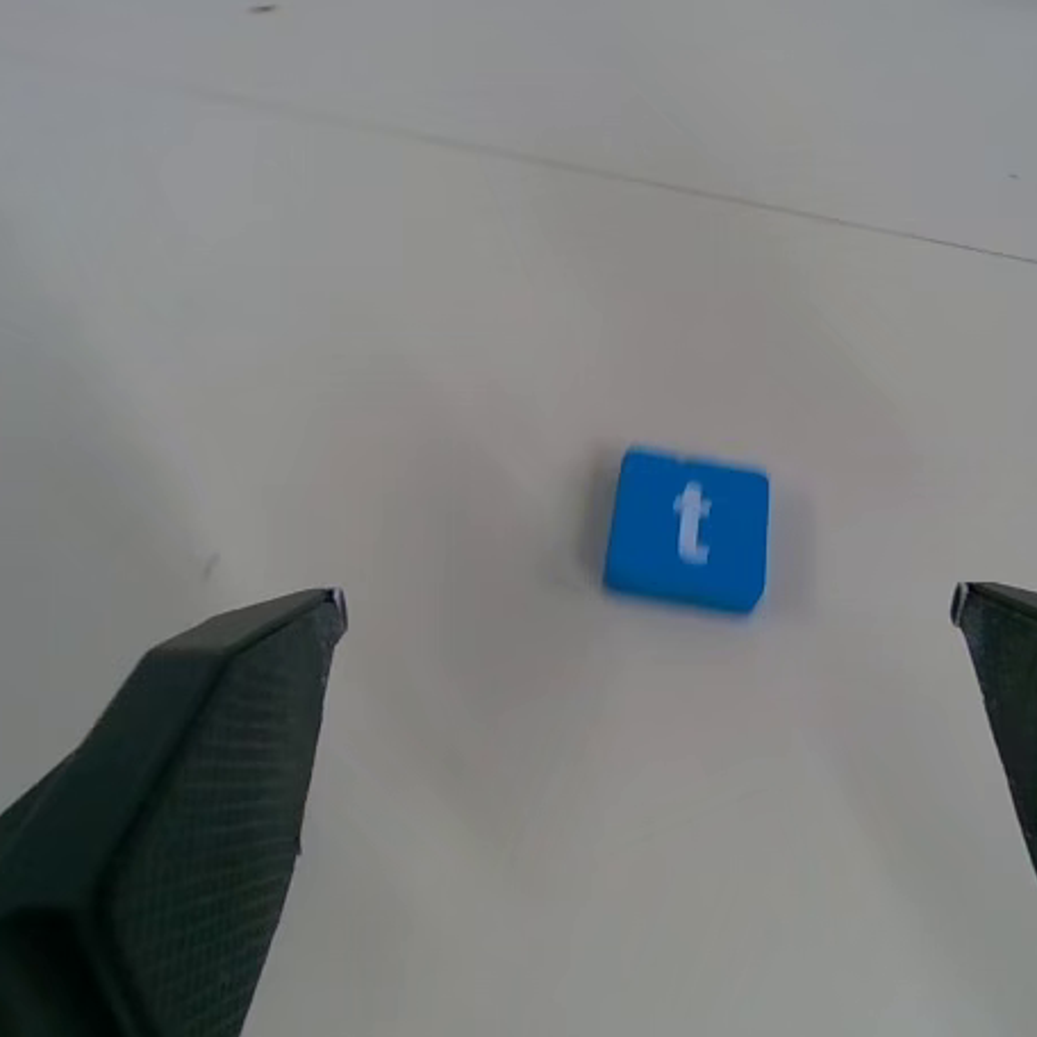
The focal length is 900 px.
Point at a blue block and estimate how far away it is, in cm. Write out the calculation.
Position in the image: (690, 521)
Edge pixels: (611, 516), (766, 544)
Apparent size = √((766 - 611)² + (544 - 516)²) = 158 px
True size ≈ 3.4 cm
Distance = focal length · true size / apparent size = 900 · 3.4 / 158 = 19.4 cm
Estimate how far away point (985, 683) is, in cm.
9.9
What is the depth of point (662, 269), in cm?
24.8
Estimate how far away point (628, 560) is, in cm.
19.1
